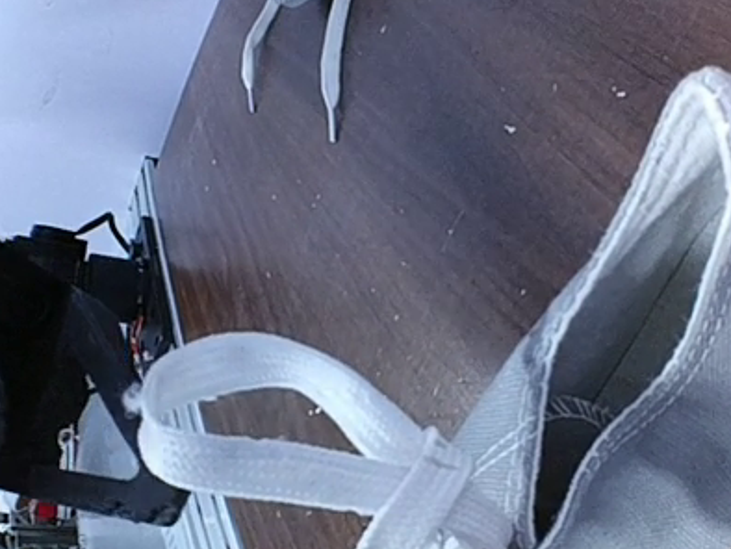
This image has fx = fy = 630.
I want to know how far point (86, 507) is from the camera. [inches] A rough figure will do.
It's roughly 6 in from the lens.
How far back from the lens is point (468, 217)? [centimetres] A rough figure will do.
It's about 23 cm away.
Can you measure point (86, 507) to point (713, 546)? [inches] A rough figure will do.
The distance is about 6 in.
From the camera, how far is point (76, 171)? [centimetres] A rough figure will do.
About 72 cm.
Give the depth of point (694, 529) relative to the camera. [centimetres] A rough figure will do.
Maybe 11 cm.
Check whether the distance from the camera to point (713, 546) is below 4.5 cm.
no
